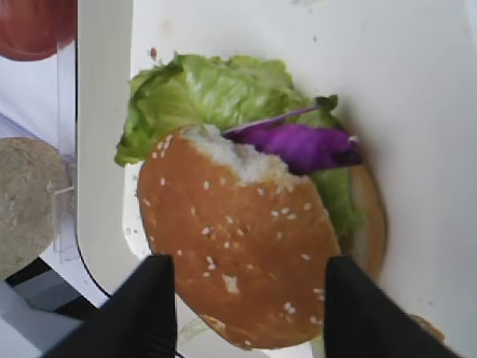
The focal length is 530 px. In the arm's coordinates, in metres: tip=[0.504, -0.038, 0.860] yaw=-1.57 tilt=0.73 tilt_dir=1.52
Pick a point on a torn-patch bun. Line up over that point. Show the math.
Torn-patch bun: pixel (244, 228)
Spot straight below the gripper: (414, 188)
Offset right in the image: about -0.021 m
Offset up in the image: about 0.001 m
Image right, in the arm's axes = (cos(yaw), sin(yaw)) = (cos(-1.57), sin(-1.57)) = (0.001, -1.000)
Image up, in the arm's axes = (-sin(yaw), cos(yaw)) = (1.000, 0.001)
Move = offset right * image right + offset up * image up = -0.021 * (0.001, -1.000) + 0.001 * (1.000, 0.001) = (0.001, 0.021) m
Goal = tip + move = (0.504, -0.038) + (0.001, 0.021) = (0.505, -0.017) m
Distance to move = sqrt(0.001^2 + 0.021^2) = 0.021 m
Lined up already (within 0.02 m)? 0.021 >= 0.02, so no
